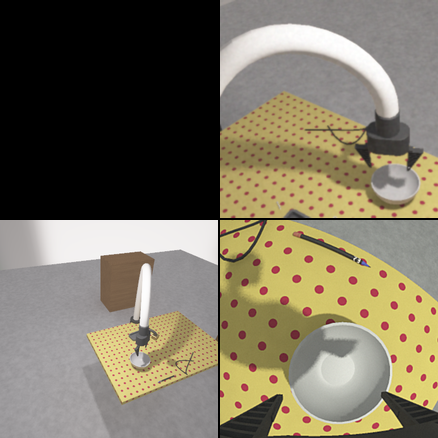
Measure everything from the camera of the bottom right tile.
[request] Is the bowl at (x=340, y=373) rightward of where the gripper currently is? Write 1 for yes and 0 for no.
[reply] 1
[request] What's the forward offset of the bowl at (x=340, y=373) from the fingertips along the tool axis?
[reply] The bowl at (x=340, y=373) is 4 in ahead.
